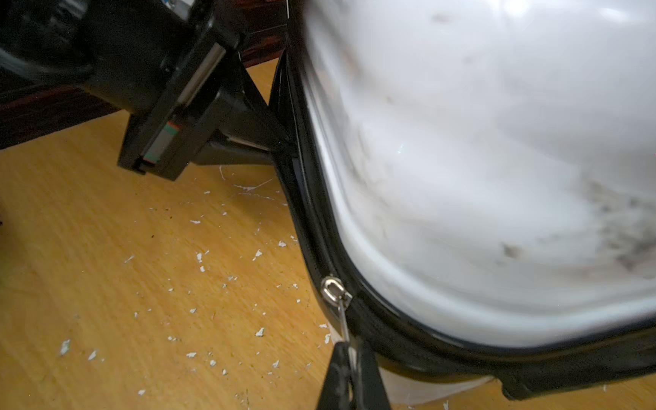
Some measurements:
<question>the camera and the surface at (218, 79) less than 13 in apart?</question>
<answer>Yep.</answer>
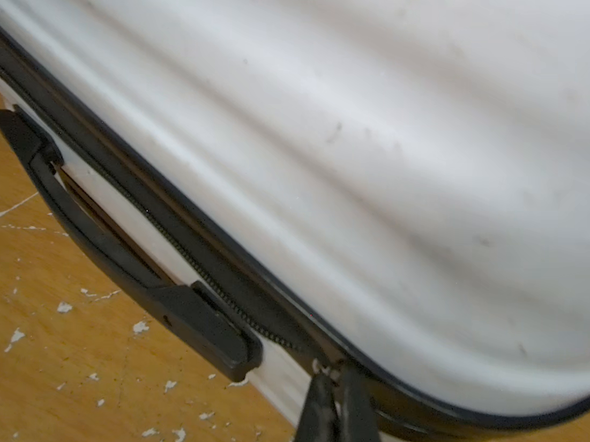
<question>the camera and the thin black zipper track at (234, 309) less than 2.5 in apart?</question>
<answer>Nope.</answer>
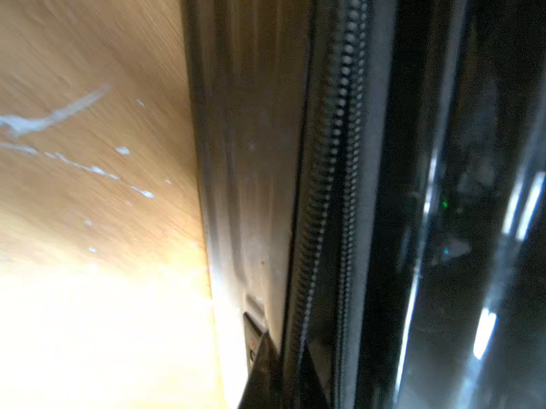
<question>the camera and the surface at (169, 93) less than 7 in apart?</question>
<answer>Yep.</answer>
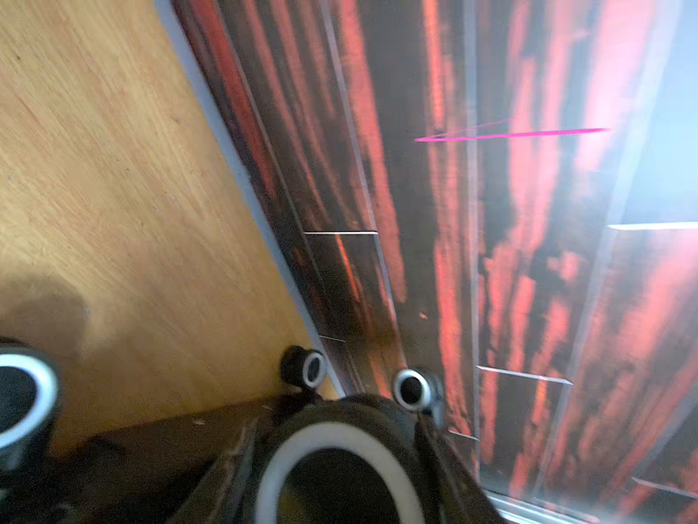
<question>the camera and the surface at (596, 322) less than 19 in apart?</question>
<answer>Yep.</answer>
